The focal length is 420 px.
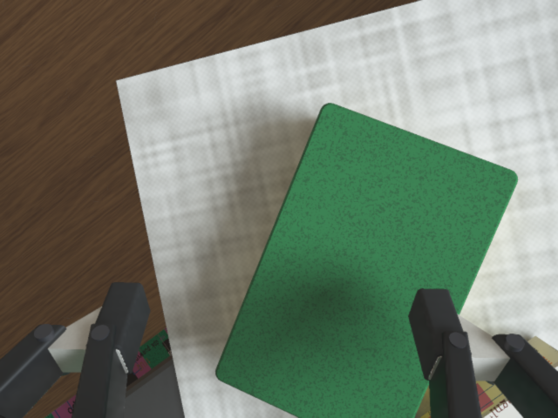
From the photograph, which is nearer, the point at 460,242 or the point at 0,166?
the point at 460,242

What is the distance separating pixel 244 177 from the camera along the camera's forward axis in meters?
0.183

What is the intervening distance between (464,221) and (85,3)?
121.1 cm

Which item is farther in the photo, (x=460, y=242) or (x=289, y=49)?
(x=289, y=49)

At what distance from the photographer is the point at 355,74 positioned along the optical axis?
0.579 feet

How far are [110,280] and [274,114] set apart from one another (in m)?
1.025

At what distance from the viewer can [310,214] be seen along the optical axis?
15.3 centimetres

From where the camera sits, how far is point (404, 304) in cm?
14.9

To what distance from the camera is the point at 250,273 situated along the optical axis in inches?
7.23

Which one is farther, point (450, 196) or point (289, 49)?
point (289, 49)

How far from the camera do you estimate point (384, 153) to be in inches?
5.87

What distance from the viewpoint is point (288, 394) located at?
15.5 centimetres

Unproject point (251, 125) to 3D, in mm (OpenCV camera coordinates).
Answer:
(-12, -36, 183)

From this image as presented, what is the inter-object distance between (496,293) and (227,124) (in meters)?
0.131

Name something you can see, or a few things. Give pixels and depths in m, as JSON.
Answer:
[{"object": "sponge", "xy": [360, 268], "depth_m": 0.151}]

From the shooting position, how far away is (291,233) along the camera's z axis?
15.4cm

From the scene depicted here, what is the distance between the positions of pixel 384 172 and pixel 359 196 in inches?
0.47

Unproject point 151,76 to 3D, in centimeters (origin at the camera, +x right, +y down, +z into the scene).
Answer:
(-5.7, -5.9, 18.8)
